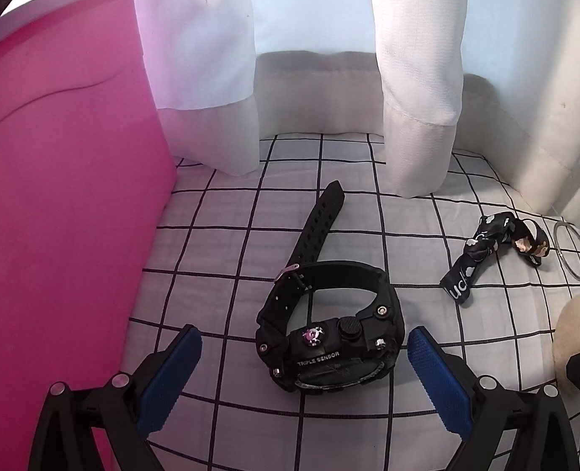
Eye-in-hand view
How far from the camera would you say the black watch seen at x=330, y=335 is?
8.2 centimetres.
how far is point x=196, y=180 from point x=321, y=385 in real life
Looks like 19.5 centimetres.
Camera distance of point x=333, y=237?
Around 17.0 centimetres.
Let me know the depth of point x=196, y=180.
It's about 22.1 centimetres away.
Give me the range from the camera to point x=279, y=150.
Somewhere near 23.5 centimetres.
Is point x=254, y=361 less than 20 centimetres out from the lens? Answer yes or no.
Yes
